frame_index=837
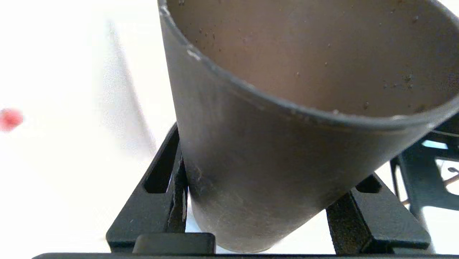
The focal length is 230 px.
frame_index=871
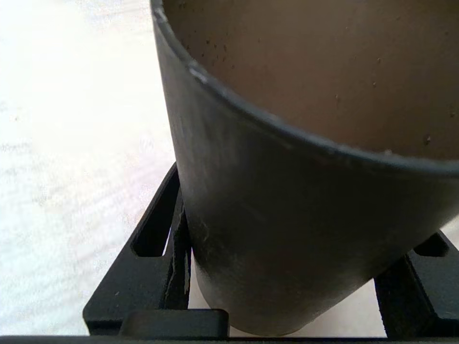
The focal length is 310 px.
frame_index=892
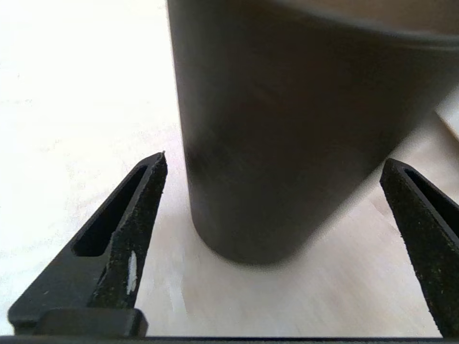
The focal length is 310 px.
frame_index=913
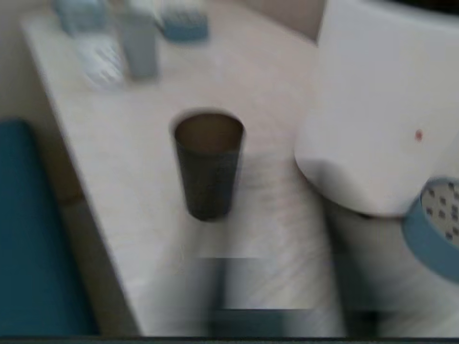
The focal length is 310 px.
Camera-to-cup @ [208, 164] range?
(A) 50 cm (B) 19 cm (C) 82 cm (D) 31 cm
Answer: (D) 31 cm
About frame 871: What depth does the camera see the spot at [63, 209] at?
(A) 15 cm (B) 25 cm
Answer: (A) 15 cm
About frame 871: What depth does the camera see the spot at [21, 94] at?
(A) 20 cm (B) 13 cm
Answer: (A) 20 cm
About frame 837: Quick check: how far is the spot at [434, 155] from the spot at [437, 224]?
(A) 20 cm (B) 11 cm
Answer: (B) 11 cm
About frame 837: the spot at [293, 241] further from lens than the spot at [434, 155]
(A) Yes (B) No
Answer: (B) No
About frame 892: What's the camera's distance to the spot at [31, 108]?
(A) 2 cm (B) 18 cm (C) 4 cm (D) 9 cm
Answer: (B) 18 cm
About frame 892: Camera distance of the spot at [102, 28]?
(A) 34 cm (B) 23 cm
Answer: (B) 23 cm
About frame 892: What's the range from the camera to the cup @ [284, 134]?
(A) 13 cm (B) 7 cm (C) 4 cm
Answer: (B) 7 cm
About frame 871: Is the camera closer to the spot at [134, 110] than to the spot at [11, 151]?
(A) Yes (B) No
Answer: (B) No
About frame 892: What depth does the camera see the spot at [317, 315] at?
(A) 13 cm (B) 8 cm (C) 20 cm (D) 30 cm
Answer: (A) 13 cm
